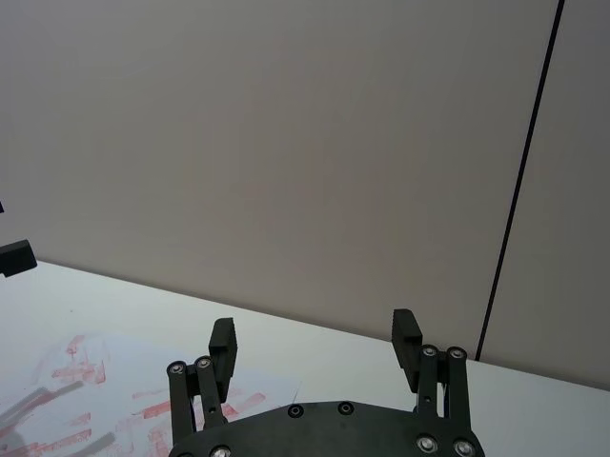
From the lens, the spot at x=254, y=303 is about 52 centimeters away.
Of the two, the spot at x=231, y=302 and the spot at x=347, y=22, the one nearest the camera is the spot at x=347, y=22.
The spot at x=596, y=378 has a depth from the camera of 43 centimeters.
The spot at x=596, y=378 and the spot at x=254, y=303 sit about 42 centimeters from each other.
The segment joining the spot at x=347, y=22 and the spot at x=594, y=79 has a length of 24 centimeters.
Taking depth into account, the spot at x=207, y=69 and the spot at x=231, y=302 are 31 centimeters apart.
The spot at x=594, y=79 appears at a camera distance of 35 centimeters.
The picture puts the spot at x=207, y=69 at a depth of 45 centimeters.
